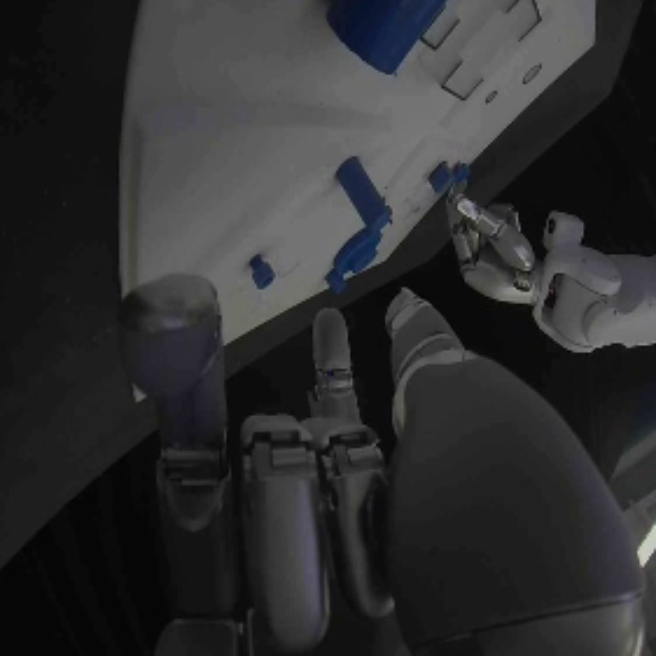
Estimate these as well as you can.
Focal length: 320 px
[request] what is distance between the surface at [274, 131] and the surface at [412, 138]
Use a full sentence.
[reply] The real-world distance between the surface at [274, 131] and the surface at [412, 138] is approximately 6 inches.
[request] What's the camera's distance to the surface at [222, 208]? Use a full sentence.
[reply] The surface at [222, 208] is at a depth of 6 inches.
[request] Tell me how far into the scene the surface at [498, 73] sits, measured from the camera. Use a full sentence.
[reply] The camera is separated from the surface at [498, 73] by 7 inches.
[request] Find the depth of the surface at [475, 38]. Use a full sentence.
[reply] In camera coordinates, the surface at [475, 38] has a depth of 5 inches.
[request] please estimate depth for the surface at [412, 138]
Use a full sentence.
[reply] In this image, the depth of the surface at [412, 138] is roughly 9 inches.
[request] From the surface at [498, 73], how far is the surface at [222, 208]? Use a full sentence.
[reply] The segment joining the surface at [498, 73] and the surface at [222, 208] has a length of 8 inches.
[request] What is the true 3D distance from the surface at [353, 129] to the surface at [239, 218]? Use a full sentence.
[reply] The distance from the surface at [353, 129] to the surface at [239, 218] is 3 inches.
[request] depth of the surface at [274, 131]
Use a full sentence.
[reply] The surface at [274, 131] has a depth from the camera of 5 inches.
